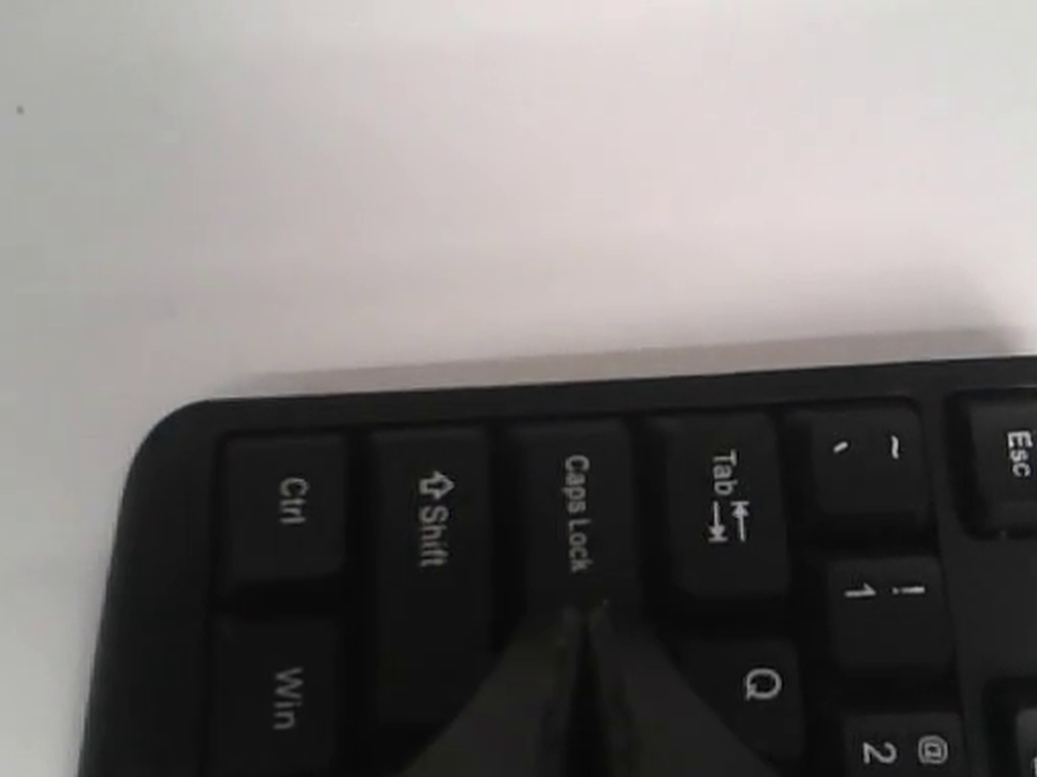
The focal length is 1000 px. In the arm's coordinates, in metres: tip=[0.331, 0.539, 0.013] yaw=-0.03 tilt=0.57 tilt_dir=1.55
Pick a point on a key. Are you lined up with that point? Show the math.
Key: pixel (282, 484)
Where the gripper would land: (579, 721)
Offset right in the image: about -0.040 m
Offset up in the image: about 0.030 m
Image right, in the arm's axes = (cos(yaw), sin(yaw)) = (cos(-0.03), sin(-0.03)) = (1.000, -0.030)
Image up, in the arm's axes = (-sin(yaw), cos(yaw)) = (0.030, 1.000)
Move = offset right * image right + offset up * image up = -0.040 * (1.000, -0.030) + 0.030 * (0.030, 1.000) = (-0.039, 0.031) m
New position = tip + move = (0.331, 0.539) + (-0.039, 0.031) = (0.292, 0.570) m
Length of the move = sqrt((-0.039)^2 + 0.031^2) = 0.050 m
Lined up (within 0.02 m)? 0.050 >= 0.02, so no
